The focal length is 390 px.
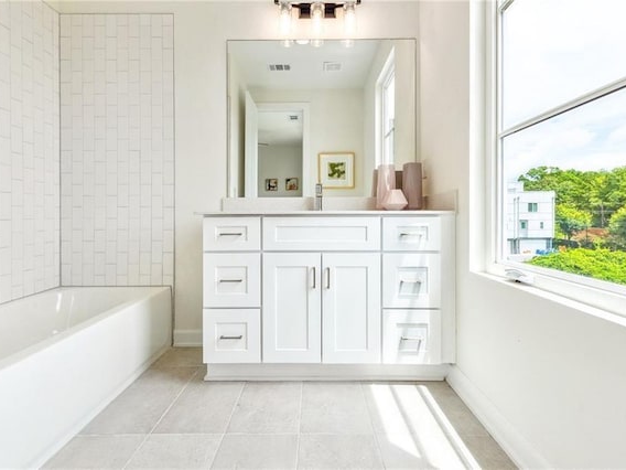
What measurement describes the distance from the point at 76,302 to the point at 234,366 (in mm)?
1178

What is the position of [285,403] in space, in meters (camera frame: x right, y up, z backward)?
(-0.12, -0.74, -1.73)

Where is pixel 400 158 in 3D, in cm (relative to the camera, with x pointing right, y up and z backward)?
(55, 48, -245)

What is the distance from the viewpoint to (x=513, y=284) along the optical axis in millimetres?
1378

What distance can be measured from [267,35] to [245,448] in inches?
91.1

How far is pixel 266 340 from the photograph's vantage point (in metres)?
1.92

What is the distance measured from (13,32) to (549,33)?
101 inches

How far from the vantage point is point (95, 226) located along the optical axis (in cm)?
256

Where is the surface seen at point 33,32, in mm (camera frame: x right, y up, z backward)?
(-1612, 1169, -2286)

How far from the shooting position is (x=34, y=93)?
2.29 meters

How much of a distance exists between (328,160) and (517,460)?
5.85 ft

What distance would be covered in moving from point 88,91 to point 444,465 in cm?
281

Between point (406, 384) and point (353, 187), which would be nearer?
point (406, 384)

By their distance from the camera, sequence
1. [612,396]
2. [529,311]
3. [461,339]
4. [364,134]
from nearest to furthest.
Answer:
[612,396]
[529,311]
[461,339]
[364,134]

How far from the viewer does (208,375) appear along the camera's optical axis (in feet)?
6.54

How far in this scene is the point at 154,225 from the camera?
2.56 meters

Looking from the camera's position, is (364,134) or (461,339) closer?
(461,339)

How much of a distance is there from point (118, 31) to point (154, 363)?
2078mm

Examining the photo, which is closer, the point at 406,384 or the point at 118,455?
the point at 118,455

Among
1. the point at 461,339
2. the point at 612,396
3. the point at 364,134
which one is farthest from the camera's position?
the point at 364,134

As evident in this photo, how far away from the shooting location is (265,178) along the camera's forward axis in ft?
8.11

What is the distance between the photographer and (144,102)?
2.52 meters

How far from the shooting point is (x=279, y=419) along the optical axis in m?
1.59
